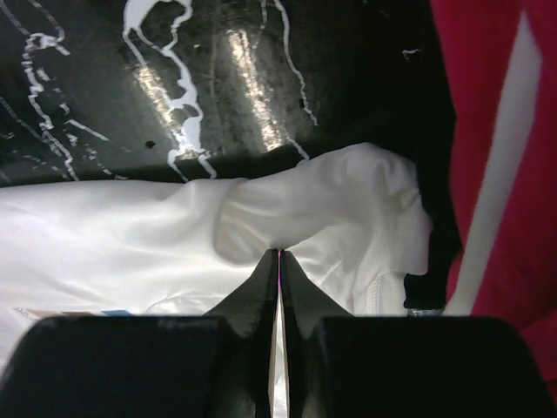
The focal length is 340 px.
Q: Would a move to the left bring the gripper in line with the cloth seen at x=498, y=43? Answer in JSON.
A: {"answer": false}
